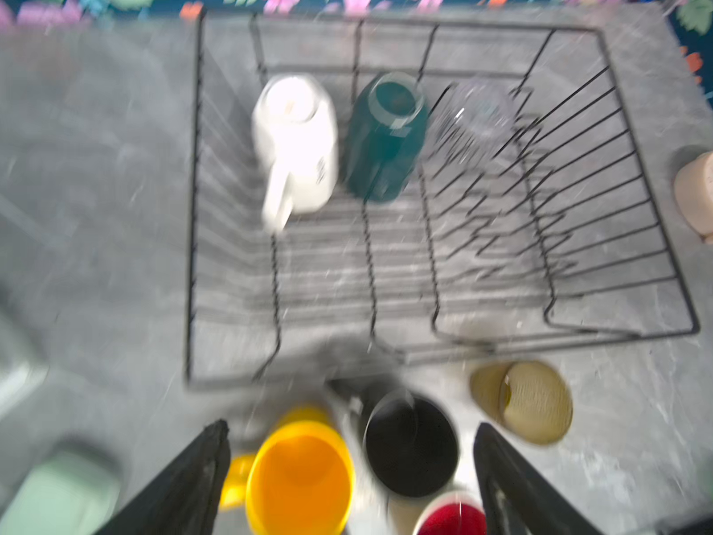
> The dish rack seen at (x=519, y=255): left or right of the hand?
right
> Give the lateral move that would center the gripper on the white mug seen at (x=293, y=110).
4.5 centimeters left
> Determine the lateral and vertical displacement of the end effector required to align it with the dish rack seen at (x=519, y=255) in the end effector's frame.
22.4 centimeters right, 7.0 centimeters down
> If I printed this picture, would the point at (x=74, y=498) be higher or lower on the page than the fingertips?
lower
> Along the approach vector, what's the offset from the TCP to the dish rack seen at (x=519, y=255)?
29.4 centimeters
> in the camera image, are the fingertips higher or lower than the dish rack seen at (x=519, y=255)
lower
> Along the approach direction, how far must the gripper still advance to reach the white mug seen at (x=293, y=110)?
21.6 centimeters
